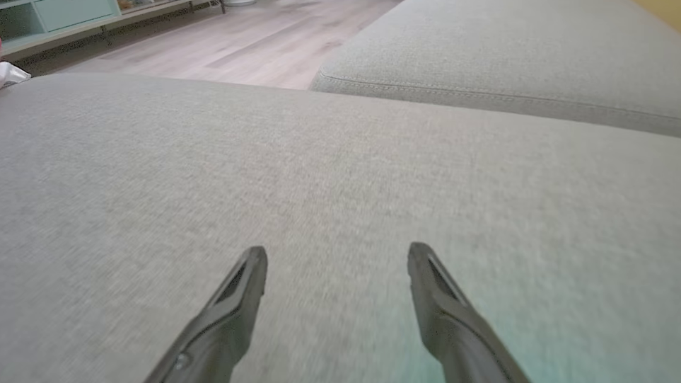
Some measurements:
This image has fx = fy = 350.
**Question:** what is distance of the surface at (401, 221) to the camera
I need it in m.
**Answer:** Close to 0.150m.

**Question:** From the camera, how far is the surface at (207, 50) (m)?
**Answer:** Estimated at 1.991m.

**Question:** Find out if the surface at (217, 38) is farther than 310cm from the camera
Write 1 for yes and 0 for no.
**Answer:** 0

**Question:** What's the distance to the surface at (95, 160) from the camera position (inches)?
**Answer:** Roughly 8.3in from the viewpoint.

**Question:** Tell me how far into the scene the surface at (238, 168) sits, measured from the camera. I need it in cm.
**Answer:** Maybe 19.2cm.

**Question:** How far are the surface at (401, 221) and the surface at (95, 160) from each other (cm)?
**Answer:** Close to 18.8cm.

